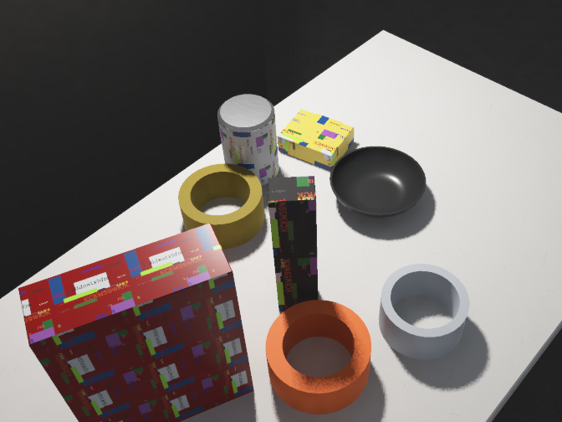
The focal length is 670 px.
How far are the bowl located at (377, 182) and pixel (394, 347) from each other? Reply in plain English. My estimate is 10.1 in.
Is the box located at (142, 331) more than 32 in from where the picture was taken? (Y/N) N
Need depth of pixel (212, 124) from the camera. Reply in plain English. The camera is 57.7 in from pixel (212, 124).
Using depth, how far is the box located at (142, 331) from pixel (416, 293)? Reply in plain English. 13.9 in or so.
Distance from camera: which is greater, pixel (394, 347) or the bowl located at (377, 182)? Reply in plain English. The bowl located at (377, 182) is farther.
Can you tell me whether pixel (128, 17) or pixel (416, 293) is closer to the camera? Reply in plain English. The closer one is pixel (416, 293).
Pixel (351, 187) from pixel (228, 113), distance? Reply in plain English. About 7.6 in.
